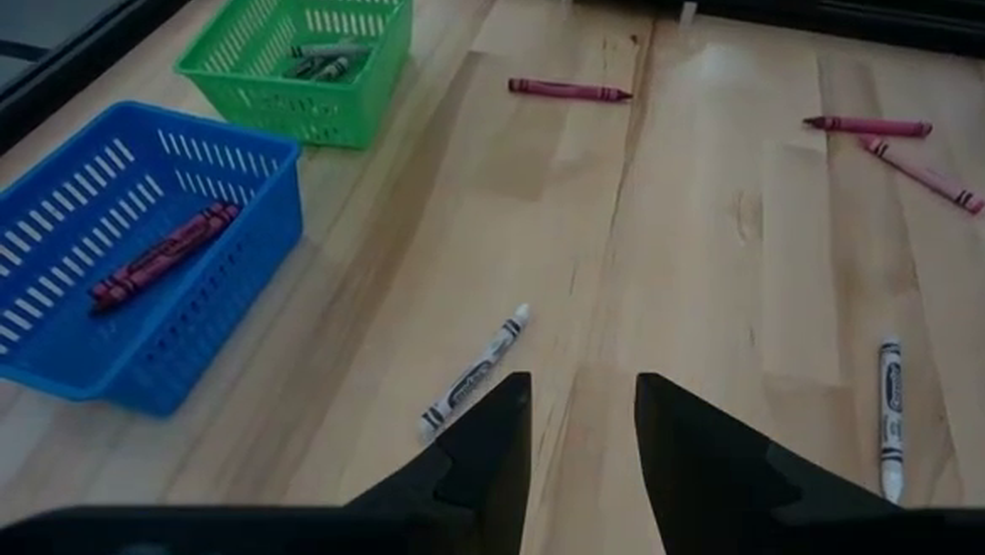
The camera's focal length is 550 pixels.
Is the dark pink crayon at (938, 183) positioned to the left or right of the gripper in this frame? Answer: Right.
how far do my fingers have to go to hit the blue basket at (156, 161), each way
Use cm. Answer: 23.2 cm left, 2.8 cm up and 22.0 cm forward.
In 3D, how far are the fingertips from the green basket at (294, 113) (cm)? Answer: 31.2 cm.
What's the horizontal offset of the white crayon at (489, 355) from the tool tip in this view (cm)? Answer: 3.7 cm left.
Seen from my wrist camera, is the dark pink crayon at (938, 183) above or below my line, and how far (cm)? Answer: 0.9 cm up.
Along the gripper's pointing direction, would the white crayon at (489, 355) lie beyond a 37 cm advance? Return a boolean. Answer: False
How far into the scene is the dark pink crayon at (938, 183), counting from the camera (cm)? Answer: 36.3 cm.
